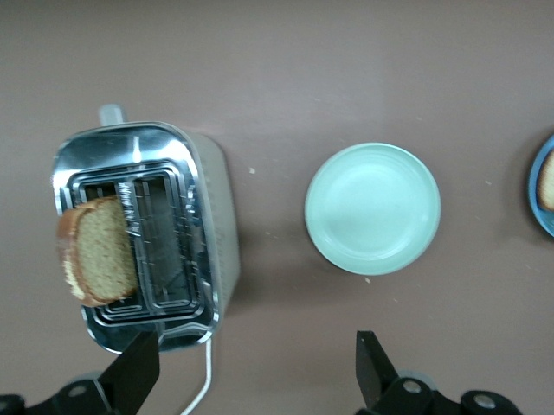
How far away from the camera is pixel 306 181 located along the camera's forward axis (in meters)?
0.521

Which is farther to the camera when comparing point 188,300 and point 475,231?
point 475,231

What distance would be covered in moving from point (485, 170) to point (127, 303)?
1.749 feet

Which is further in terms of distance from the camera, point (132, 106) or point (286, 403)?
point (286, 403)

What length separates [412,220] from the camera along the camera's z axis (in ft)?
1.693

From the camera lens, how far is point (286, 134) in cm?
51.2

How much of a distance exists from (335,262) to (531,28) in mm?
447

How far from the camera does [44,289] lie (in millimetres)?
549

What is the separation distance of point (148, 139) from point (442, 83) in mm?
427

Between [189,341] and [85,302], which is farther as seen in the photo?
[189,341]

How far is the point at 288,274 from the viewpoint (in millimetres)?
543

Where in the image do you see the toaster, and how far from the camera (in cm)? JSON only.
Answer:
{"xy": [212, 217], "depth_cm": 36.2}

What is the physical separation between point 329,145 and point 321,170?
46mm

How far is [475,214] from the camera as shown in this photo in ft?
1.724

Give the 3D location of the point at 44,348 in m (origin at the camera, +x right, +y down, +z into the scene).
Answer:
(-0.399, 0.234, 0.564)

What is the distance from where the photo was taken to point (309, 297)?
1.797 ft

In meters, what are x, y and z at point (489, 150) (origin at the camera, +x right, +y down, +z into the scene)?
(0.323, -0.093, 0.512)

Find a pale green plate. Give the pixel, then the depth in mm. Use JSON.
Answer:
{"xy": [372, 208], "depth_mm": 519}

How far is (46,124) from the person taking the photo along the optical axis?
51.4 cm
